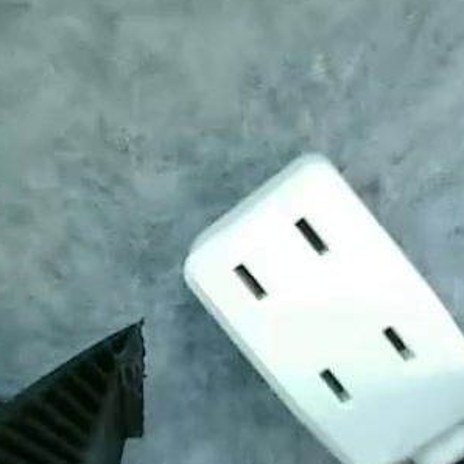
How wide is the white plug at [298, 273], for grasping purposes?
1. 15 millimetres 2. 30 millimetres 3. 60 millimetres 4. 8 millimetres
2
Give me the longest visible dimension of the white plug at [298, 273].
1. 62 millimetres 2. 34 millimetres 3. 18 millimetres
1
